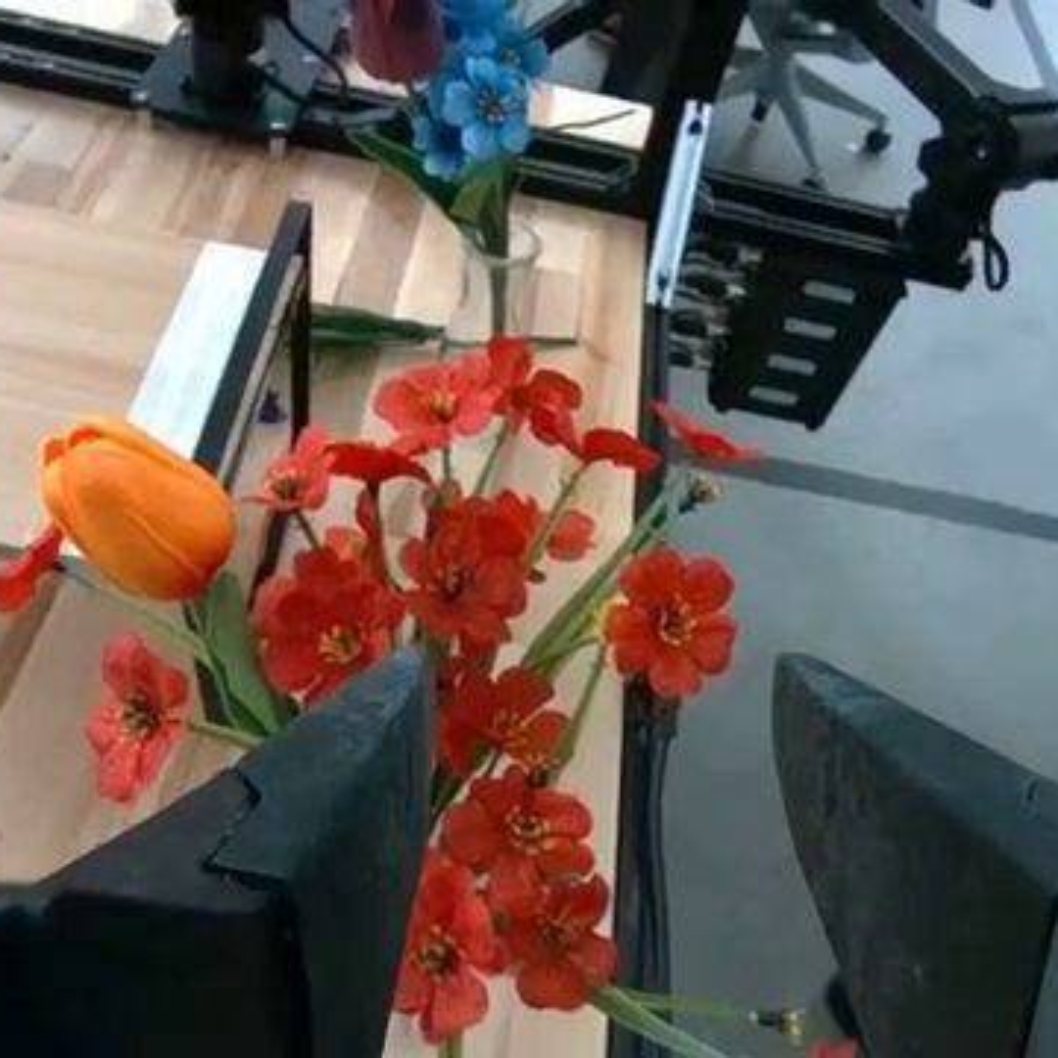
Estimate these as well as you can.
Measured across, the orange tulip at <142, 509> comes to 2.9 cm.
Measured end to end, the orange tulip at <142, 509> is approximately 4.4 cm.
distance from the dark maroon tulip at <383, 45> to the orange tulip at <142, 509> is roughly 25.7 cm
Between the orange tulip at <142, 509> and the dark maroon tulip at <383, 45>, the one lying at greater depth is the dark maroon tulip.
